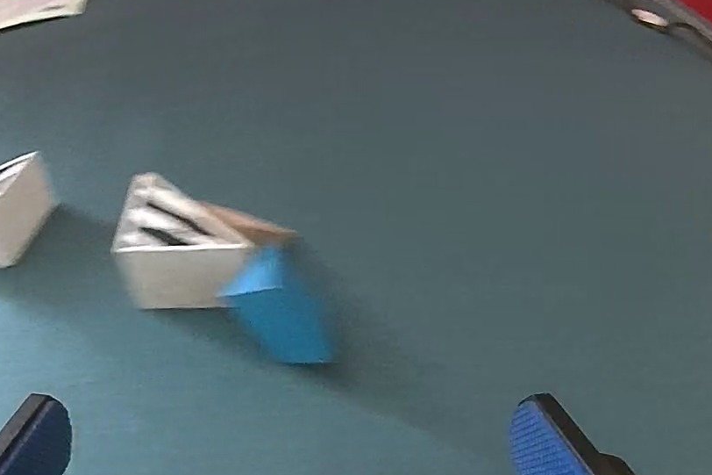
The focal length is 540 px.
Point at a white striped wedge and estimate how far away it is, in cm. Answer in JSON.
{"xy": [180, 259], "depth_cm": 17.0}
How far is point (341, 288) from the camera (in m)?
0.193
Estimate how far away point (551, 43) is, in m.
0.344
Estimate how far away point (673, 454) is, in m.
0.135
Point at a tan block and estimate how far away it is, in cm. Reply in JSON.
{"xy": [266, 230], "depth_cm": 19.5}
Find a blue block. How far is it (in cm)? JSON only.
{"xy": [283, 318], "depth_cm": 15.7}
